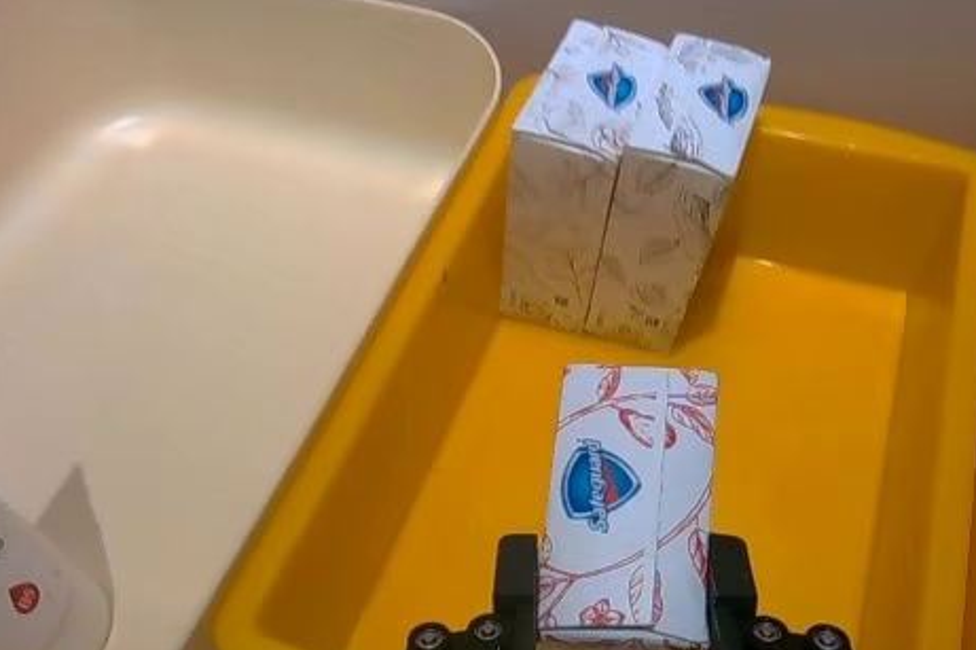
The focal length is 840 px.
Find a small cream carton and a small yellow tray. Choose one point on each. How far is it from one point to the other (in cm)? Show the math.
Small cream carton: pixel (623, 511), depth ~ 16.2 cm
Small yellow tray: pixel (854, 424), depth ~ 31.4 cm
Difference in the image plane ~ 9.7 cm
Depth difference = 31.4 - 16.2 = 15.2 cm
Total distance = sqrt(difference in the image plane**2 + depth difference**2) = sqrt(9.7**2 + 15.2**2) = 18.0 cm
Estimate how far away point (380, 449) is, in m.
0.257
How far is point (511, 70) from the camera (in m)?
0.346
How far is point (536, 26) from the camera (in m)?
0.326
